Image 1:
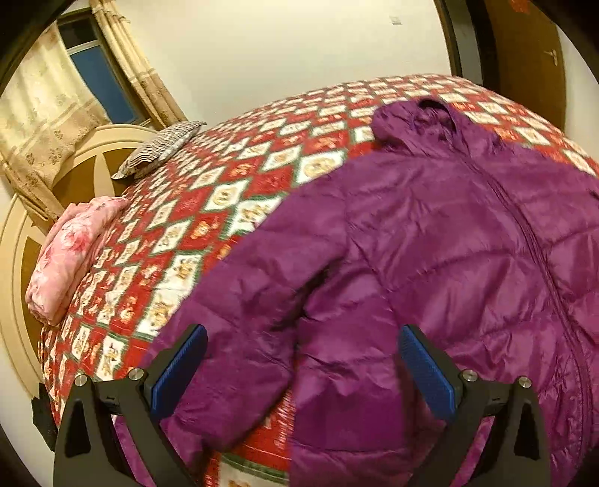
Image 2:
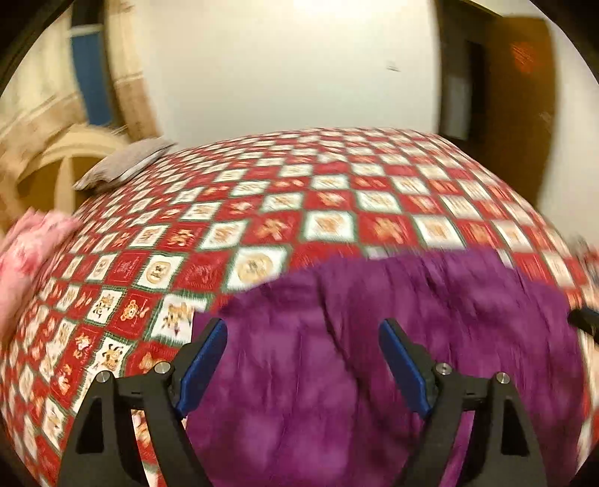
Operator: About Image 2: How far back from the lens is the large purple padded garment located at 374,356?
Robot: Approximately 0.190 meters
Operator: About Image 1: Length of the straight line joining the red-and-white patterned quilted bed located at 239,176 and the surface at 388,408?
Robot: Approximately 0.473 meters
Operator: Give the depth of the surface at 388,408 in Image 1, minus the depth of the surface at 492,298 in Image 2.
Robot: -0.107 meters
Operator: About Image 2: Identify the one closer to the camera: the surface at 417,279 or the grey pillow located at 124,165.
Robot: The surface at 417,279
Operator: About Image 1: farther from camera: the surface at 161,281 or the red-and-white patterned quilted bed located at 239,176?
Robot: The red-and-white patterned quilted bed located at 239,176
